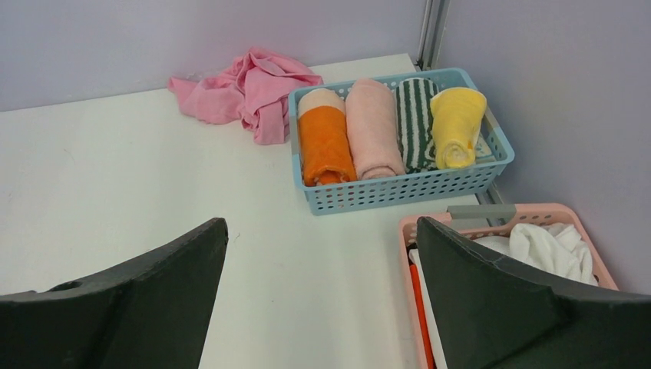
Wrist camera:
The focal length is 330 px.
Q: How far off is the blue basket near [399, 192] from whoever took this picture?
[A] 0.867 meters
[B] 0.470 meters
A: [B] 0.470 meters
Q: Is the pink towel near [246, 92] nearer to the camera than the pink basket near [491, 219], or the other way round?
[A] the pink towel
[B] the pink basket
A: [B] the pink basket
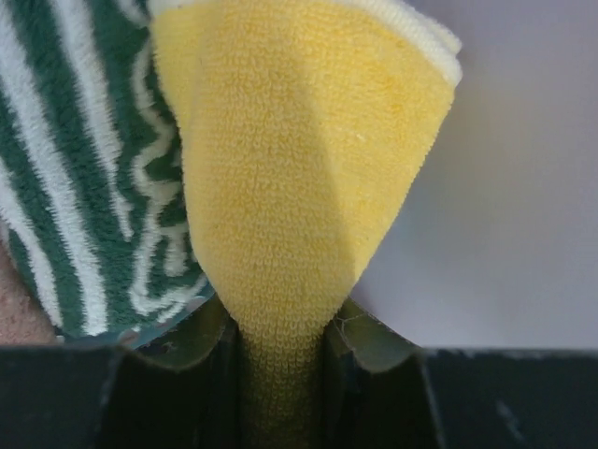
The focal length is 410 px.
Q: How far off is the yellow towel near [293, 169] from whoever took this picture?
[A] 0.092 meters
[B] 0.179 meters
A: [A] 0.092 meters
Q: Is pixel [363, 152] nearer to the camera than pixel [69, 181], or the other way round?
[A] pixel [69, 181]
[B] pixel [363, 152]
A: [B] pixel [363, 152]
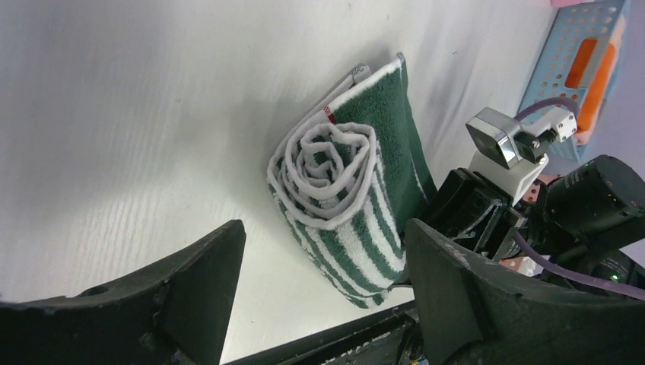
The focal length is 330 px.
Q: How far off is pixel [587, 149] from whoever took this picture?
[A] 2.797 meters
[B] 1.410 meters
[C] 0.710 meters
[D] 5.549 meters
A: [C] 0.710 meters
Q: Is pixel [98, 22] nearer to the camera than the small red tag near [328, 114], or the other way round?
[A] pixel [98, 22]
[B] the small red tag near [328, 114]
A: [A] pixel [98, 22]
